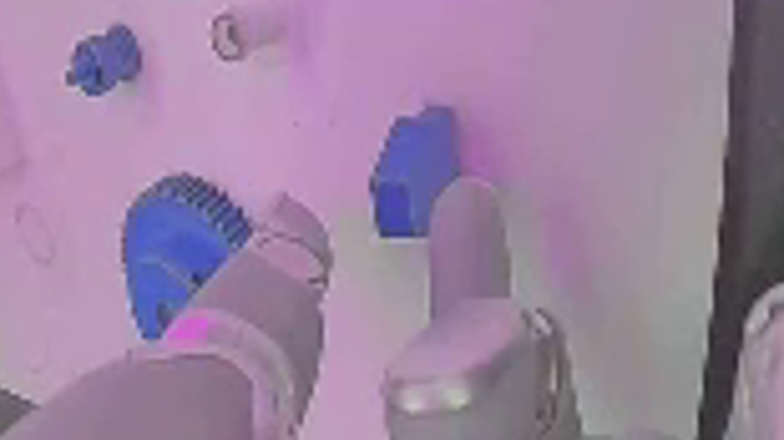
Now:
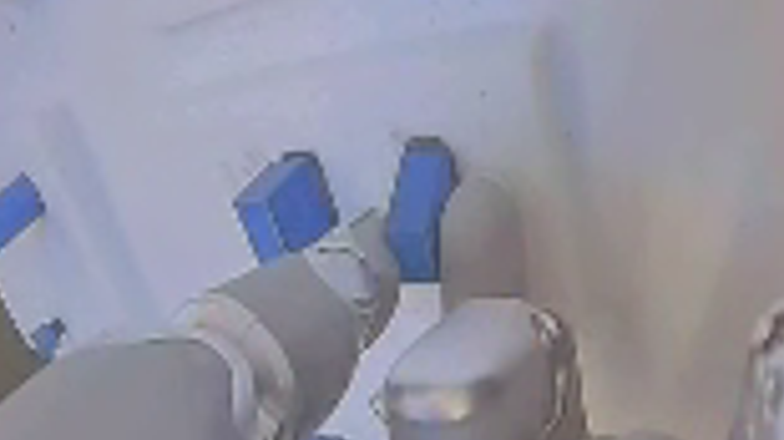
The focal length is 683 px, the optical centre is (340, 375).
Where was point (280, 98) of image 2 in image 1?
out of view
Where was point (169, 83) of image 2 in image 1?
out of view
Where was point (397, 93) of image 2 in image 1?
out of view
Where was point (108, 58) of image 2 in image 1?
out of view
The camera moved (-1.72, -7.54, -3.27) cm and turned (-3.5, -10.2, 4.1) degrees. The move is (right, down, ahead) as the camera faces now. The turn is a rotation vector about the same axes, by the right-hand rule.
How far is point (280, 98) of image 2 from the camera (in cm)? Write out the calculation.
Match in image 1: out of view, so can't triangulate
Depth: about 15.2 cm
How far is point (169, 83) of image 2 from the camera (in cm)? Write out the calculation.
Match in image 1: out of view, so can't triangulate
Depth: about 18.2 cm
